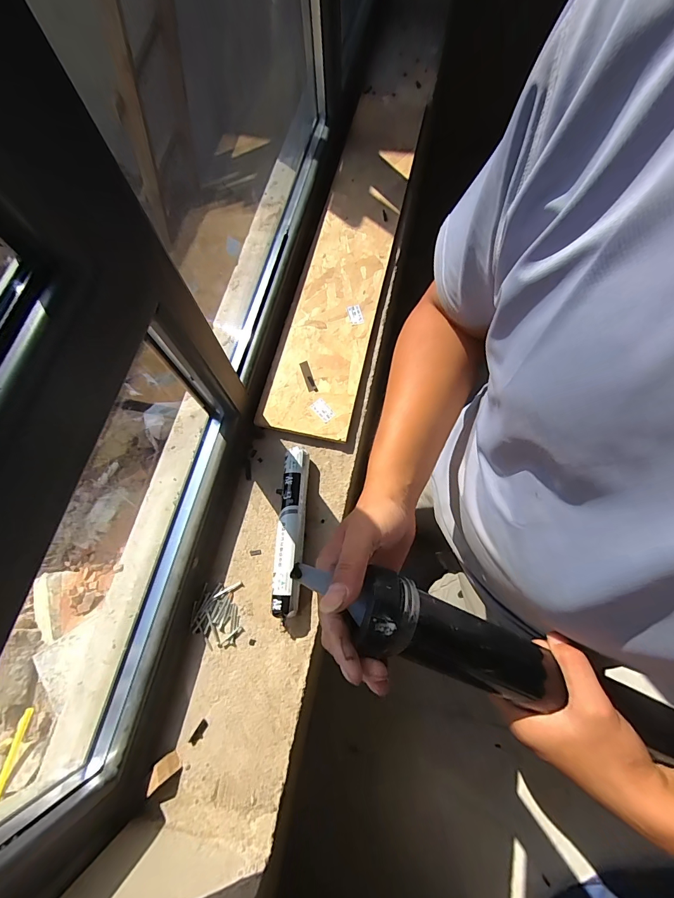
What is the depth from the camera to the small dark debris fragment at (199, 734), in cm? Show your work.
Edges: (207, 721), (191, 745)
True size across the view ≈ 4.6 cm
Size in pixels = √((207 − 191)² + (745 − 721)²) = 29 px
Focal length ≈ 370 px
Distance from the camera = focal length × true size ÷ size in pixels = 370 × 4.6 ÷ 29 = 58.7 cm
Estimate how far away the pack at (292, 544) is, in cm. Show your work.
Edges: (298, 446), (282, 621)
True size across the view ≈ 31.6 cm
Size in pixels = √((298 − 282)² + (621 − 446)²) = 176 px
Distance from the camera = focal length × true size ÷ size in pixels = 370 × 31.6 ÷ 176 = 66.4 cm
